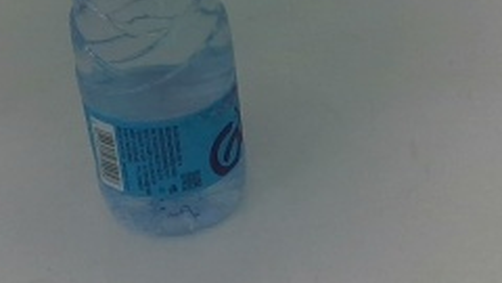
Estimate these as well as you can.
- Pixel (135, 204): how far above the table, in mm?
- 23 millimeters
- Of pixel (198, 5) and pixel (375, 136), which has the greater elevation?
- pixel (198, 5)
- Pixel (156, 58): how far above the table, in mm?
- 85 millimeters
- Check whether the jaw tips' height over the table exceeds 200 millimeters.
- nope
